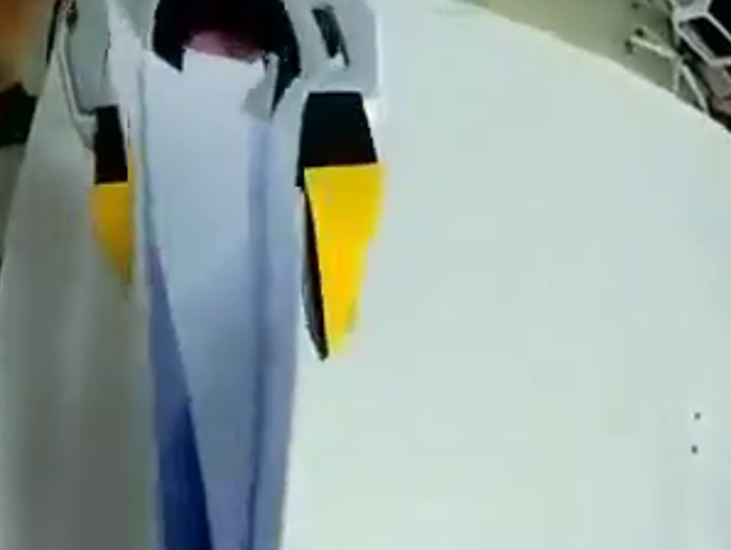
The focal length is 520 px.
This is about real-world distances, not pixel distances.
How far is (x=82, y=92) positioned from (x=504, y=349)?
32.5cm

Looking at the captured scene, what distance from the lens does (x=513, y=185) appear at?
44.9 centimetres

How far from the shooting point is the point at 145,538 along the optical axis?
0.242 metres

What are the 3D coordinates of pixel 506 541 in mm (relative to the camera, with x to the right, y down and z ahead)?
(109, 173, 317)

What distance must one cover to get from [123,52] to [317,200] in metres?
0.068

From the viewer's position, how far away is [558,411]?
1.220 ft

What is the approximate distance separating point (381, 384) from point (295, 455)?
73 mm

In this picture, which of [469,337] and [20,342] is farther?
[469,337]

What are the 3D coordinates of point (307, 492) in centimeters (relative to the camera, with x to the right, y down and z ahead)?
(-3.0, 12.7, 28.5)

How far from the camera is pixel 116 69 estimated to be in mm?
125

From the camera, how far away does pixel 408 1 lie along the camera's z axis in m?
0.531

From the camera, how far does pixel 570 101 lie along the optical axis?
0.552m

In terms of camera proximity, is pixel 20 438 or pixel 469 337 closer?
pixel 20 438

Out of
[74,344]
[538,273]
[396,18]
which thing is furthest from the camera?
[396,18]

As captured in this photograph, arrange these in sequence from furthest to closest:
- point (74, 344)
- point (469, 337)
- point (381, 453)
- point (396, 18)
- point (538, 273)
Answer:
point (396, 18) → point (538, 273) → point (469, 337) → point (381, 453) → point (74, 344)

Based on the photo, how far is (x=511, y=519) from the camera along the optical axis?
12.79 inches

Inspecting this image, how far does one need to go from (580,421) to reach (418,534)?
0.166 meters

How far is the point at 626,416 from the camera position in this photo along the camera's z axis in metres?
0.398

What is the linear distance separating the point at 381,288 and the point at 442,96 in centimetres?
21.9

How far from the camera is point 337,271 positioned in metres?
0.143

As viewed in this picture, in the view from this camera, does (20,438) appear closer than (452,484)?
Yes

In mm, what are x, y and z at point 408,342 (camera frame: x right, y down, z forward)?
(29, 44, 348)

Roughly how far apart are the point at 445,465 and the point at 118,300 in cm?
23.5
